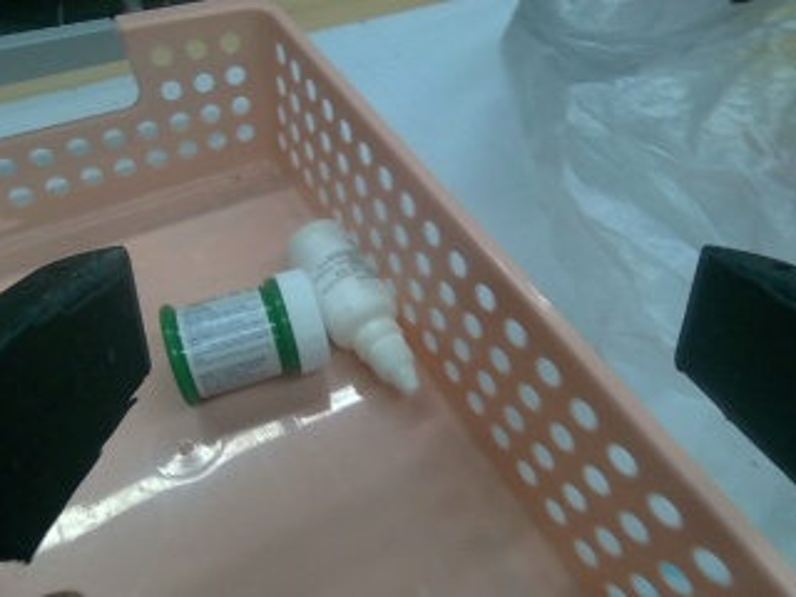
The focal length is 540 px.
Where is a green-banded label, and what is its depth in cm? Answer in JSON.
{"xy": [242, 334], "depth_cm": 19.2}
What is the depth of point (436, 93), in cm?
34.3
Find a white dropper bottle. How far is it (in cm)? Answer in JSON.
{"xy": [356, 304], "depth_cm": 20.9}
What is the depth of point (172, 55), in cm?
22.7
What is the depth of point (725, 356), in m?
0.076
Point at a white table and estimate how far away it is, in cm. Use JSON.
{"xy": [456, 75], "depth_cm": 35.4}
